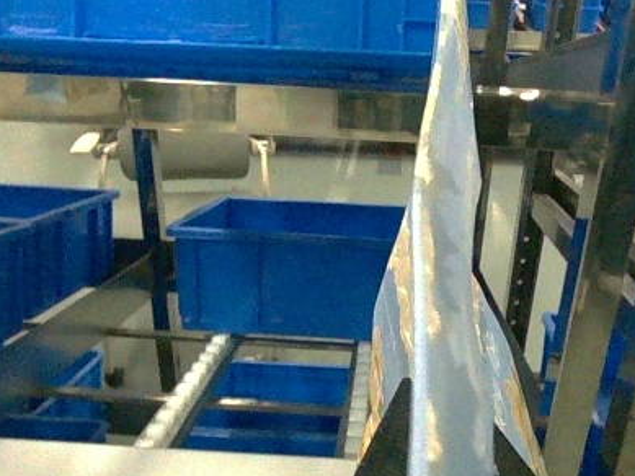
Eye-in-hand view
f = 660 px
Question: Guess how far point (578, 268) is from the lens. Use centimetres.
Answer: 54.4

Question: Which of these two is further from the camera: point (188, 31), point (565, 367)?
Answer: point (565, 367)

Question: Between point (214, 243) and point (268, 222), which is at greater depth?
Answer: point (268, 222)

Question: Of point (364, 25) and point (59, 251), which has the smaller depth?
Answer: point (364, 25)

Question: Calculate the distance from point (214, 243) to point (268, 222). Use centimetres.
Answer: 28.5

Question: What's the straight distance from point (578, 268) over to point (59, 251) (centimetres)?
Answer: 88.0

